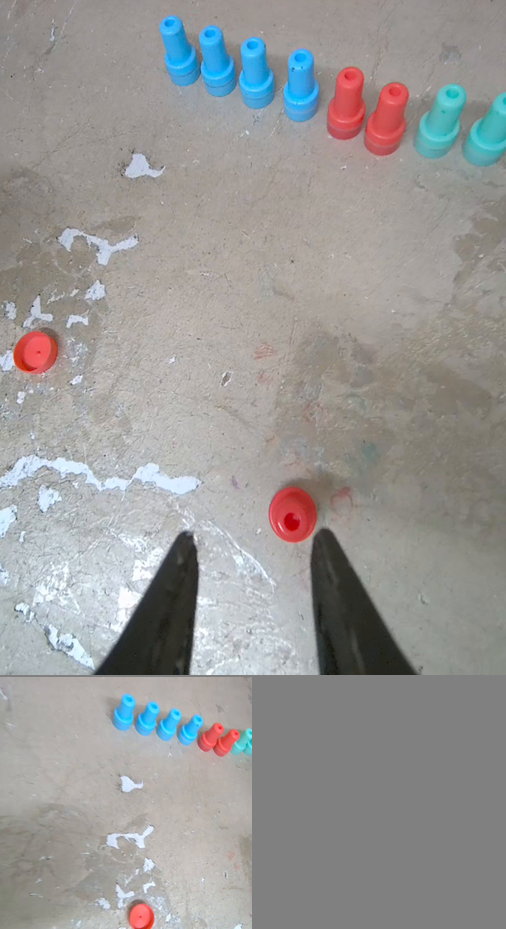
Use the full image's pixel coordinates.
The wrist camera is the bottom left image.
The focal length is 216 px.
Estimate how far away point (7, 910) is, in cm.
18.7
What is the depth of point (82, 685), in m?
0.291
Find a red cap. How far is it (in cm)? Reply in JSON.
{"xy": [142, 917], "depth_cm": 22.8}
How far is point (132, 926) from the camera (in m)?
0.222
